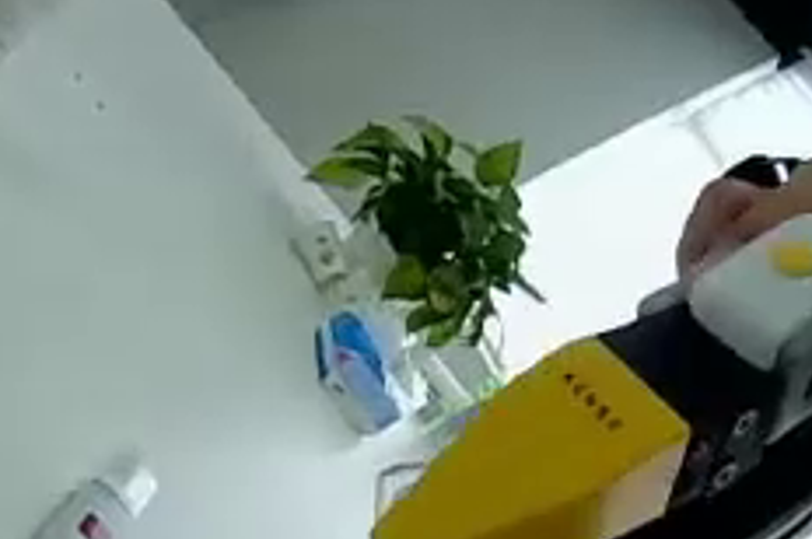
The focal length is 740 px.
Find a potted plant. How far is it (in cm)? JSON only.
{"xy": [442, 208], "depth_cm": 106.8}
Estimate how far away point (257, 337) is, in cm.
67.7
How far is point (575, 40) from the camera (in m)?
2.663
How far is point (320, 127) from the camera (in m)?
2.708
